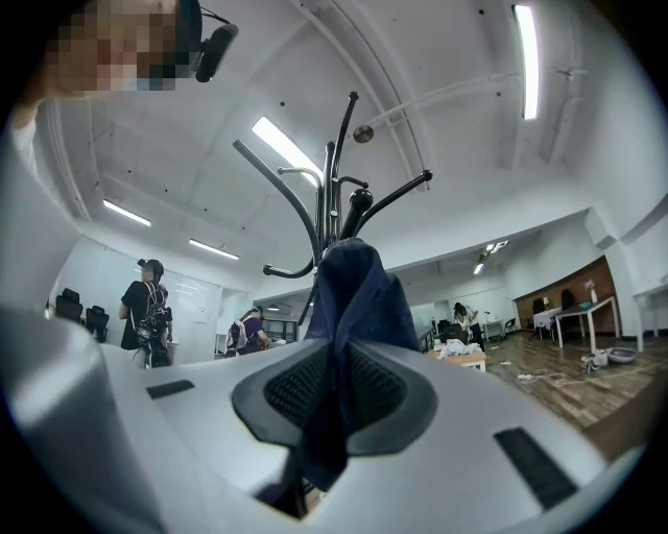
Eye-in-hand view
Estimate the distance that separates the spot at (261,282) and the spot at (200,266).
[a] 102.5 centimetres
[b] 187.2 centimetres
[b]
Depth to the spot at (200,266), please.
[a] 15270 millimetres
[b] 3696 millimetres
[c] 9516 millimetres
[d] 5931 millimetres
[b]
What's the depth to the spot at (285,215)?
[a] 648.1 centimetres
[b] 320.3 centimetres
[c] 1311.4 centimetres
[b]
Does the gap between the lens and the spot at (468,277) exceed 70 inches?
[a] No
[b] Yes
[b]
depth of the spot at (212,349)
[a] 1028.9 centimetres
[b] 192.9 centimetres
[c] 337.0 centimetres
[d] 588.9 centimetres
[c]
